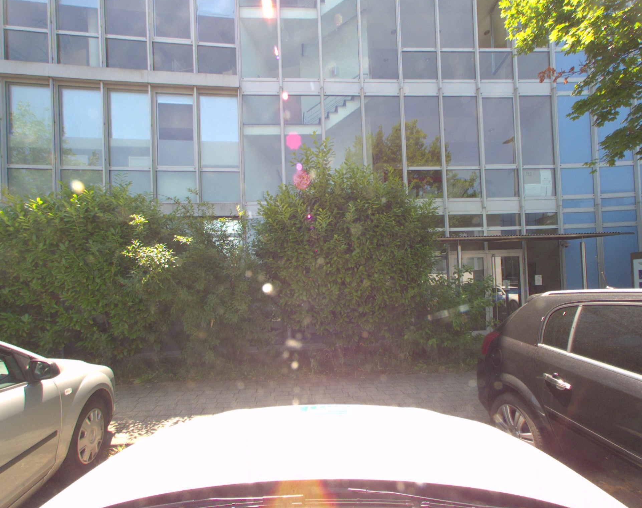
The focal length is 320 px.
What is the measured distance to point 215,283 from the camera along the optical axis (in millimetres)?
5381

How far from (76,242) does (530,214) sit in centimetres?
1192

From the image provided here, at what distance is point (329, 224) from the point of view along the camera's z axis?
19.2 feet

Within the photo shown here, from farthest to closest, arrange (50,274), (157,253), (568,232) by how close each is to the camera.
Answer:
1. (568,232)
2. (50,274)
3. (157,253)

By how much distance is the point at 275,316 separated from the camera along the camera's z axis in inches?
212

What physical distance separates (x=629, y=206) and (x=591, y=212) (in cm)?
116

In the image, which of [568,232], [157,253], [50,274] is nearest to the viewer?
[157,253]

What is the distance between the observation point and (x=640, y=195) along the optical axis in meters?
10.2

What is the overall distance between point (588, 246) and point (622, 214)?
1407 millimetres

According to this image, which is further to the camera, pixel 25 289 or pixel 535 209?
pixel 535 209

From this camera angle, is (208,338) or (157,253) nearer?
(157,253)

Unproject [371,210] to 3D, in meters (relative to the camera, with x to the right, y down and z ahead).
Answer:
(0.81, -0.67, 5.23)

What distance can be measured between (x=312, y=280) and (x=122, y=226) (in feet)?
10.4

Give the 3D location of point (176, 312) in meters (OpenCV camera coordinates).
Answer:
(-2.28, 0.91, 5.02)

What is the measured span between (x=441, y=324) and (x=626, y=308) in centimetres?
454

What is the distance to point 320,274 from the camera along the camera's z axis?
5.16m

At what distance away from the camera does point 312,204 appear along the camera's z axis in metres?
6.00

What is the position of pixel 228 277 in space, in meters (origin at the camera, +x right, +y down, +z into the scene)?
(-1.53, 0.39, 5.32)

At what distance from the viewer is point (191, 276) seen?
483cm

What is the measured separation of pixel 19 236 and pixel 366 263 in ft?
17.1

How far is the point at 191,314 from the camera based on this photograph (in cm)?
476

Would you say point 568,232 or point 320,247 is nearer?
point 320,247

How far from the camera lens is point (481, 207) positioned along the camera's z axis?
9996 millimetres
